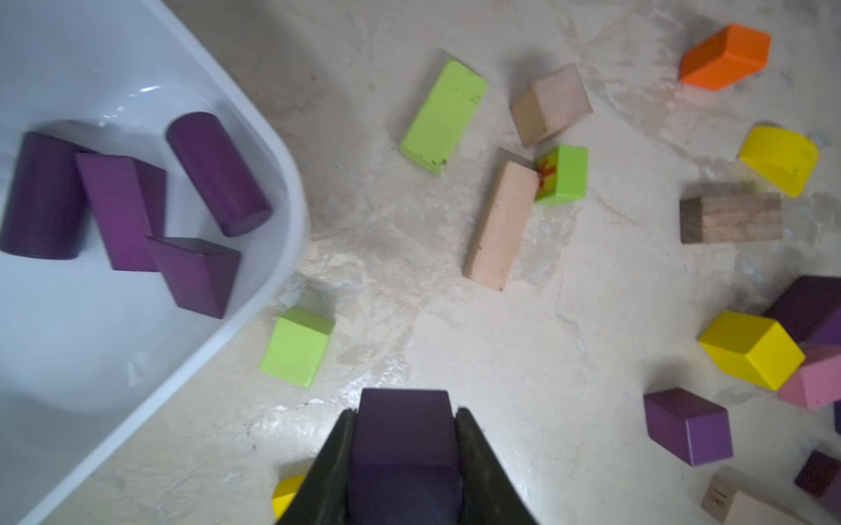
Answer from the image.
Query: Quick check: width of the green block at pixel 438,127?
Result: 2.9 cm.
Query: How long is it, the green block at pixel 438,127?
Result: 6.3 cm.
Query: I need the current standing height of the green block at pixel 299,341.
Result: 3.1 cm.
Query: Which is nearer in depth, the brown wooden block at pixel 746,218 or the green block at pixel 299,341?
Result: The green block.
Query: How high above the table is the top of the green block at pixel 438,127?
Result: 1.5 cm.
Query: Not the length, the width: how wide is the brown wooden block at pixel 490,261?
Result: 2.6 cm.
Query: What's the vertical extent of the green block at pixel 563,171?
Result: 2.9 cm.
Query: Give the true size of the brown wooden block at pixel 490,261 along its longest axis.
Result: 7.4 cm.
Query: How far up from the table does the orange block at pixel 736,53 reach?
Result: 3.0 cm.
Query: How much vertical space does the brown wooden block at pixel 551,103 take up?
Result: 3.0 cm.
